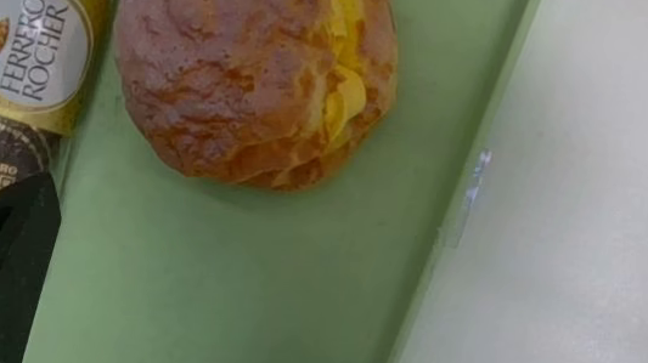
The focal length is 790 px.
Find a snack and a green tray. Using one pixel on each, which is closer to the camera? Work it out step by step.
Snack: at (257, 47), depth ≈ 18.3 cm
Green tray: at (229, 296), depth ≈ 23.9 cm
Comparison: 18.3 < 23.9
Answer: snack
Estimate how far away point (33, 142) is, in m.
0.222
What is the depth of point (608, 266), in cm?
22.5
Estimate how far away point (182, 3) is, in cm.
18.1
